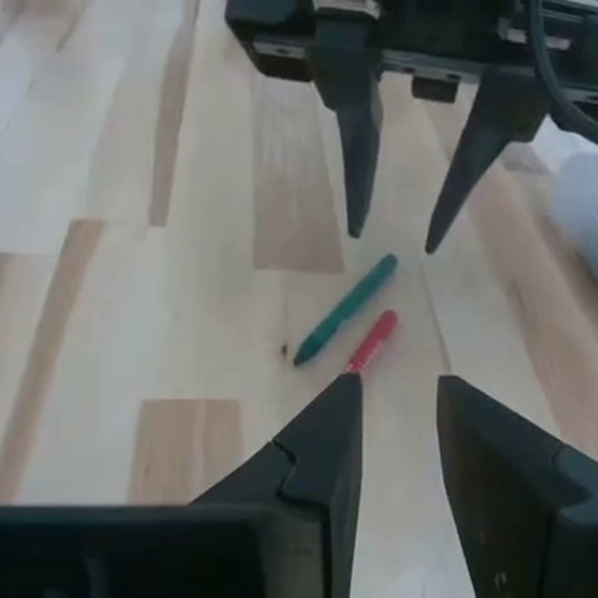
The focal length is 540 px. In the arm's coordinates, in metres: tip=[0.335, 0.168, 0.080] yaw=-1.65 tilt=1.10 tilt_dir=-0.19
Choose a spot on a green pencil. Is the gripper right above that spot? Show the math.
Green pencil: pixel (377, 274)
Going straight down, the gripper lands at: (314, 552)
Gap right in the image: about 0.026 m
Gap up in the image: about 0.138 m
Image right, in the arm's axes = (cos(yaw), sin(yaw)) = (cos(-1.65), sin(-1.65)) = (-0.079, -0.997)
Image up, in the arm's axes = (-sin(yaw), cos(yaw)) = (0.997, -0.079)
Move = gap right * image right + gap up * image up = 0.026 * (-0.079, -0.997) + 0.138 * (0.997, -0.079) = (0.136, -0.037) m
Goal = tip + move = (0.335, 0.168) + (0.136, -0.037) = (0.471, 0.131) m
Length of the move = sqrt(0.136^2 + (-0.037)^2) = 0.141 m
Lined up (within 0.02 m)? 0.141 >= 0.02, so no
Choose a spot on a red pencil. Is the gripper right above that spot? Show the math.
Red pencil: pixel (386, 324)
Going straight down, the gripper lands at: (314, 552)
Gap right in the image: about 0.029 m
Gap up in the image: about 0.104 m
Image right, in the arm's axes = (cos(yaw), sin(yaw)) = (cos(-1.65), sin(-1.65)) = (-0.079, -0.997)
Image up, in the arm's axes = (-sin(yaw), cos(yaw)) = (0.997, -0.079)
Move = gap right * image right + gap up * image up = 0.029 * (-0.079, -0.997) + 0.104 * (0.997, -0.079) = (0.101, -0.037) m
Goal = tip + move = (0.335, 0.168) + (0.101, -0.037) = (0.436, 0.131) m
Length of the move = sqrt(0.101^2 + (-0.037)^2) = 0.108 m
Lined up (within 0.02 m)? 0.108 >= 0.02, so no
